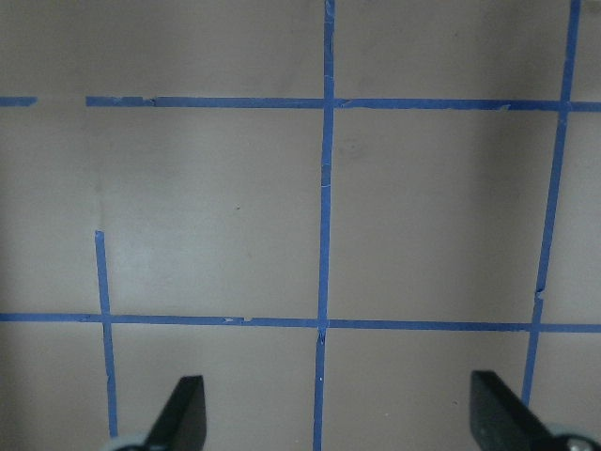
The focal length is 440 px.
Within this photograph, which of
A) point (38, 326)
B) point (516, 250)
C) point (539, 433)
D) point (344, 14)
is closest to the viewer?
point (539, 433)

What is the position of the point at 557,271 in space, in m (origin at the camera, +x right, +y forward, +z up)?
(0.279, 0.477, -0.050)

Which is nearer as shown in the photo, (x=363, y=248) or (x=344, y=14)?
(x=344, y=14)

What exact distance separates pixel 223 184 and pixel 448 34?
0.894 ft

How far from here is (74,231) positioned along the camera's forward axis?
1.571 feet

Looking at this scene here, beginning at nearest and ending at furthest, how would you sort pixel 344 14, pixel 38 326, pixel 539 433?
pixel 539 433 → pixel 344 14 → pixel 38 326

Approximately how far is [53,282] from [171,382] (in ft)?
0.578

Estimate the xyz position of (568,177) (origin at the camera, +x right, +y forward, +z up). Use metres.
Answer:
(0.278, 0.455, 0.051)

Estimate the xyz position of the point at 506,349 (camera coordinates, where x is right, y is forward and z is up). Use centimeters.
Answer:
(23.2, 49.7, -14.1)

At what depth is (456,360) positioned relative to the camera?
50.1 cm

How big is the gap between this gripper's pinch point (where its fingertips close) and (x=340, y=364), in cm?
36.1

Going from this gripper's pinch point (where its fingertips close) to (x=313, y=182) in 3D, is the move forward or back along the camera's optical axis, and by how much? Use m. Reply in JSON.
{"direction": "forward", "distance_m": 0.303}

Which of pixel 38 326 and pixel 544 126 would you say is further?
pixel 38 326

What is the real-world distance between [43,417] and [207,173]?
14.40 inches

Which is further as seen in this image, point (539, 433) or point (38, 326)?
point (38, 326)

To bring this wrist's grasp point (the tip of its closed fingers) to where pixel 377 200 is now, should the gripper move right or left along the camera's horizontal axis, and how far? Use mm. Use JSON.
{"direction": "right", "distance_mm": 69}

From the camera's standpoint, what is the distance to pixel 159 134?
0.456 m

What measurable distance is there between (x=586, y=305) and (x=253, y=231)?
379 millimetres

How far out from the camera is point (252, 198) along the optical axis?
0.468 m

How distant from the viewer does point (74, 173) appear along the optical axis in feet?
1.528

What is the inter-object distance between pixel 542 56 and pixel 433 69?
108 mm

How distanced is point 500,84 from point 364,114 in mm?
139

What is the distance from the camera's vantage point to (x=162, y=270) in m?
0.486

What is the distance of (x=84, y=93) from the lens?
44.9cm

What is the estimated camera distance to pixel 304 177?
462 mm

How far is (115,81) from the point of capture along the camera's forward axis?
44.6cm

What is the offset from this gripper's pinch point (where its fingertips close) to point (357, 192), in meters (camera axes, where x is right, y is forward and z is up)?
(0.046, 0.304, 0.093)
